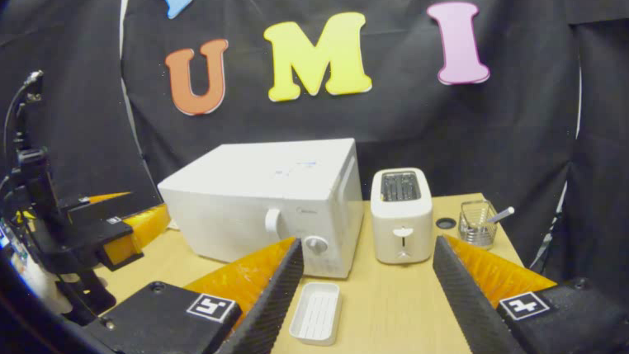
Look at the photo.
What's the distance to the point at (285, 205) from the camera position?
44.0cm

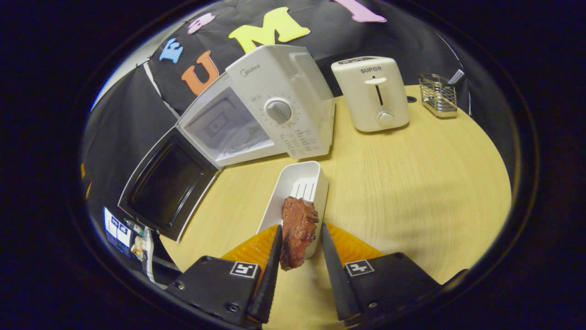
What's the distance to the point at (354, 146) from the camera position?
26.7cm

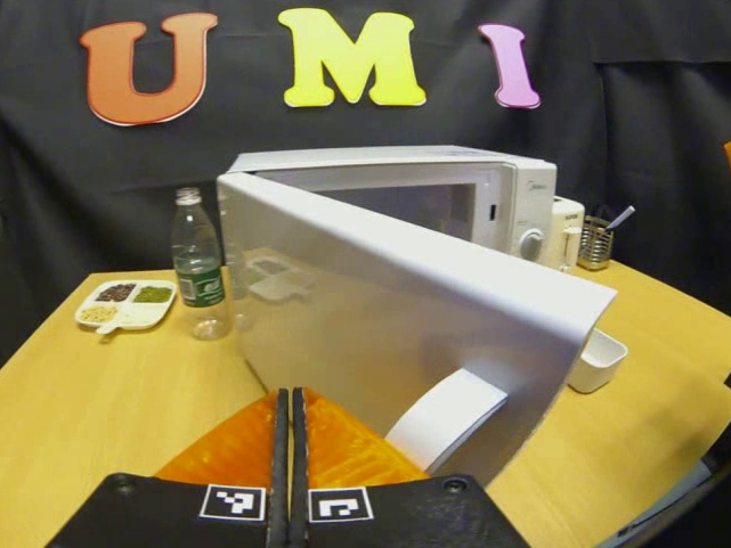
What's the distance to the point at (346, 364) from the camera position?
18.7cm

